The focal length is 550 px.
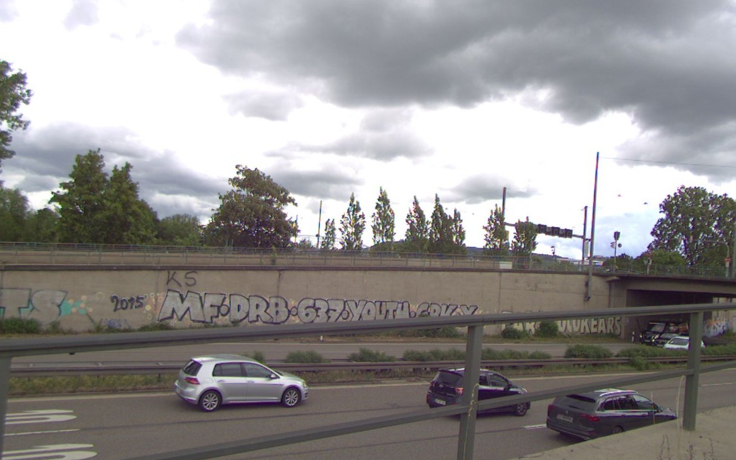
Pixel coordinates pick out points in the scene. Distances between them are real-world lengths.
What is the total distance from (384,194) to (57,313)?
33.8m

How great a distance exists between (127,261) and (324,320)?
1401 centimetres

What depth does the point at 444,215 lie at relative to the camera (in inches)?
2689

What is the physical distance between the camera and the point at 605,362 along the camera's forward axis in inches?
1269

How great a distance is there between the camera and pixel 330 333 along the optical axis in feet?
121

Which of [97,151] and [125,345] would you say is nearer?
[125,345]

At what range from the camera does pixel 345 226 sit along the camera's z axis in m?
61.0

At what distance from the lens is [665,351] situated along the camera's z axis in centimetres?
3645

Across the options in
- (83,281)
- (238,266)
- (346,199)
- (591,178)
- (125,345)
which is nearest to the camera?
(125,345)

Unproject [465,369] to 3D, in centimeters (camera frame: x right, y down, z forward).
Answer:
(453, 625, 2550)

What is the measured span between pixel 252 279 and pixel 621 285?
4327cm

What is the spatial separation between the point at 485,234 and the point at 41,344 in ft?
168

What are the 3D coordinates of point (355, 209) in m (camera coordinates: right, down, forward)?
(-1.40, -2.12, 61.41)

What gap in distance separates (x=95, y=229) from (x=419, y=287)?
24.8 meters

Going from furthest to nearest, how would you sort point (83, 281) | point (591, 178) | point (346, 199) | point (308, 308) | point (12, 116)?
1. point (346, 199)
2. point (591, 178)
3. point (12, 116)
4. point (308, 308)
5. point (83, 281)

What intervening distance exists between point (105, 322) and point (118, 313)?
0.84 m

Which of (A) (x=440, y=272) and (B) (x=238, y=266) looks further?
(A) (x=440, y=272)

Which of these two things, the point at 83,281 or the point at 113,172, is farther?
the point at 113,172

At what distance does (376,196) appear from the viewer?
5596cm

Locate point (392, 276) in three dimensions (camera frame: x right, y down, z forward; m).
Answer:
(1.90, 3.46, 42.41)

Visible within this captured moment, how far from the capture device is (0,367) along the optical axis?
607 inches

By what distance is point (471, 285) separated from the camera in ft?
156

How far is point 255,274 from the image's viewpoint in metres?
35.6
